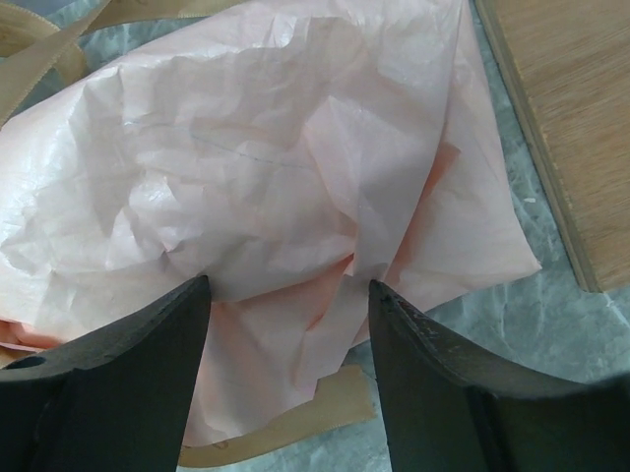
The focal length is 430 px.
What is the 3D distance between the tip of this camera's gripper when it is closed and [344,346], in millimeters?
30

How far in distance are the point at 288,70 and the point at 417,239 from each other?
0.069 metres

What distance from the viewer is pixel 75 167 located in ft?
0.414

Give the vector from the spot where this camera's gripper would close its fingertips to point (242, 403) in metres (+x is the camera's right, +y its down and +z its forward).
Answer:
(-0.017, 0.042, 0.003)

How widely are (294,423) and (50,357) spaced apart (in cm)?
12.6

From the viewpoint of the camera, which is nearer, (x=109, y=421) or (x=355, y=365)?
(x=109, y=421)

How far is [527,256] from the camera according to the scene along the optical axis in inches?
5.78

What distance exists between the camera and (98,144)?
126mm

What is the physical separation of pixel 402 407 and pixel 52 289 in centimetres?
11.4

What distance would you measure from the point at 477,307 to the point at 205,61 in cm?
14.4

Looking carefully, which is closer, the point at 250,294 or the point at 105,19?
the point at 250,294

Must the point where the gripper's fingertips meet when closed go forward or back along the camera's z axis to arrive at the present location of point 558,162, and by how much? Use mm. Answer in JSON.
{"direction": "forward", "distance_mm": 22}

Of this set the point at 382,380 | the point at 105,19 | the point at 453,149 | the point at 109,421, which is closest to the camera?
the point at 109,421

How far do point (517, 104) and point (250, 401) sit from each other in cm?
16.1

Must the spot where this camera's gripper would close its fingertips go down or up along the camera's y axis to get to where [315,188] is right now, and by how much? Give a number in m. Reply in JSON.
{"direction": "up", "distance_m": 0.033}

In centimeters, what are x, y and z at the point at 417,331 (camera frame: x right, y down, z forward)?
(2.3, 2.2, 9.6)

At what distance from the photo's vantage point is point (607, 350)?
18.2 cm

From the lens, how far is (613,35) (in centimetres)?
17.3

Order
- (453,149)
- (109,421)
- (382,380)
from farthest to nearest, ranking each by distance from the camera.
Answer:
(453,149) → (382,380) → (109,421)

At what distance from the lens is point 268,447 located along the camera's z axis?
0.181 metres

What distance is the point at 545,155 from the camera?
17.4 centimetres

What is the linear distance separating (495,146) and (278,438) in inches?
5.71

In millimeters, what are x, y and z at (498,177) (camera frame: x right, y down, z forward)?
(60, -19, 141)

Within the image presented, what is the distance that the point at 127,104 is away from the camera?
0.406ft

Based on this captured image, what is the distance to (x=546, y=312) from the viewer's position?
18.3 cm

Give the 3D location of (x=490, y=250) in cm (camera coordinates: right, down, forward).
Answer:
(6.0, 0.5, 14.6)
